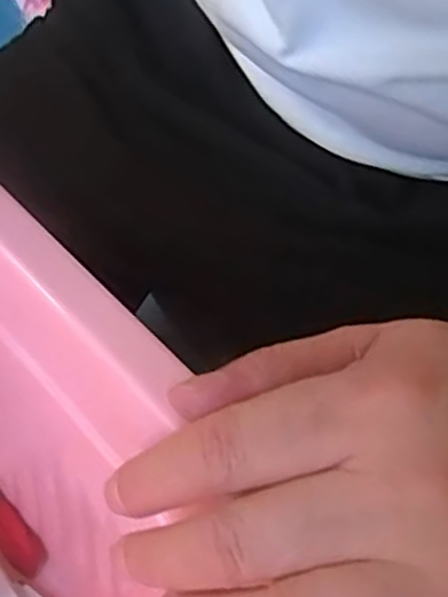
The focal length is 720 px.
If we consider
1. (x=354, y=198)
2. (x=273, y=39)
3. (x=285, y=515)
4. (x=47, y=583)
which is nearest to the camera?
(x=285, y=515)

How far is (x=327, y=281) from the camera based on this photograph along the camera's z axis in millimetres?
371

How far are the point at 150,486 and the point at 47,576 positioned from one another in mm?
299

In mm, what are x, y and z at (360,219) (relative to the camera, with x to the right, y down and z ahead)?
(67, -37, 381)

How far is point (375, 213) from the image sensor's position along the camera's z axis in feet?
1.249

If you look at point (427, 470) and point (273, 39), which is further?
point (273, 39)

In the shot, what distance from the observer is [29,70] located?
1.604ft

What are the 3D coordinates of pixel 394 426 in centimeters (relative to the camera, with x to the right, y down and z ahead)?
(3.8, 2.9, 16.3)

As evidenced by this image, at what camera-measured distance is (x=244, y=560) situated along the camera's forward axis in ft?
0.526

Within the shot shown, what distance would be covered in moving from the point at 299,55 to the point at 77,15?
214 millimetres

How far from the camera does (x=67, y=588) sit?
0.429 metres

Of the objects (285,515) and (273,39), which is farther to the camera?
(273,39)

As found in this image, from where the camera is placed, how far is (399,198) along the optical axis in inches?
15.09

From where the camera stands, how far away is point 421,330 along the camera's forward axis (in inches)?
7.73

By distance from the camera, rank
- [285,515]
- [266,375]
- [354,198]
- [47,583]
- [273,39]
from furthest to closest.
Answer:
[47,583] → [354,198] → [273,39] → [266,375] → [285,515]

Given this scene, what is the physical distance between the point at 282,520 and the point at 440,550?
3.5 cm

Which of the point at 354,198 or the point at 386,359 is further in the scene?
the point at 354,198

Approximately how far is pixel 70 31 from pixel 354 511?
1.335 feet

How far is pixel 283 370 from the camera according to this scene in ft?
0.626

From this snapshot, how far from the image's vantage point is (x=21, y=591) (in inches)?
16.43

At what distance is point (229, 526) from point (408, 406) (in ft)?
0.161

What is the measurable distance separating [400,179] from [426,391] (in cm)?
23.7

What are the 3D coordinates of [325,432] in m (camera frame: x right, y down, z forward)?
(0.023, 0.031, 0.165)
